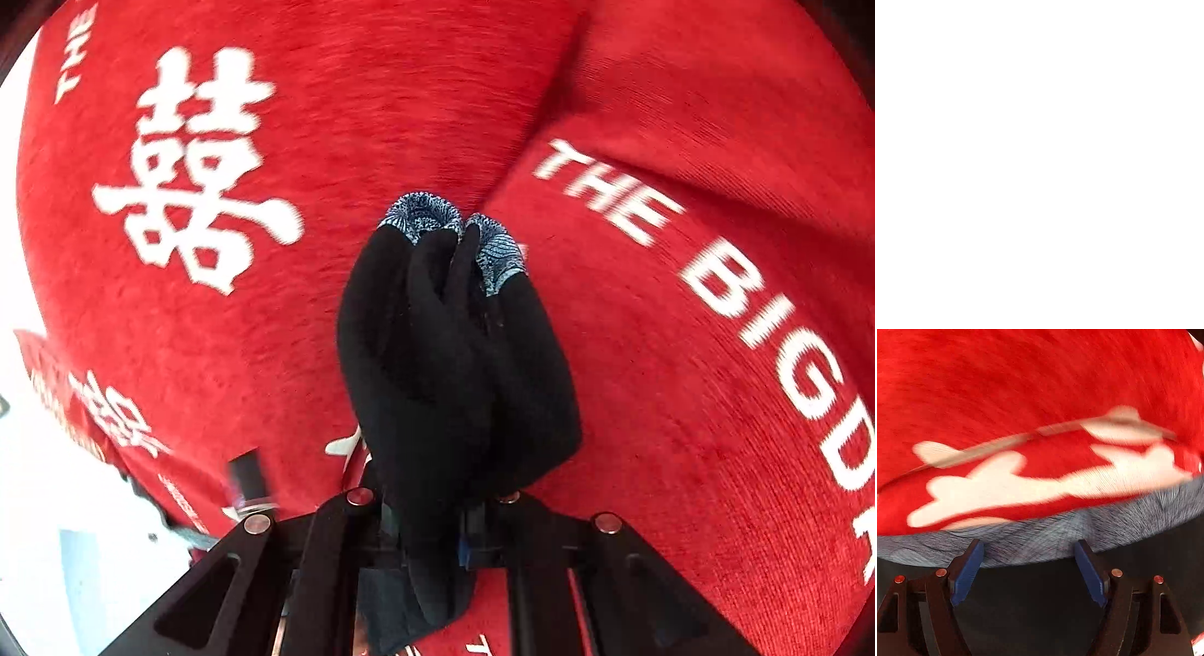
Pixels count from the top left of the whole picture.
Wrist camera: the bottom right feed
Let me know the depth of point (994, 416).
Measured from the camera, point (994, 416) is 4.1in away.
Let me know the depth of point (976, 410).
Measured from the camera, point (976, 410) is 3.8in away.
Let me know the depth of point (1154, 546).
Measured from the camera, point (1154, 546) is 4.8in away.
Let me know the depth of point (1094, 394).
Measured from the camera, point (1094, 394) is 3.7in away.
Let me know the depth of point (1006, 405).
Measured from the camera, point (1006, 405) is 3.8in away.
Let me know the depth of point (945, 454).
Measured from the camera, point (945, 454) is 5.2in away.
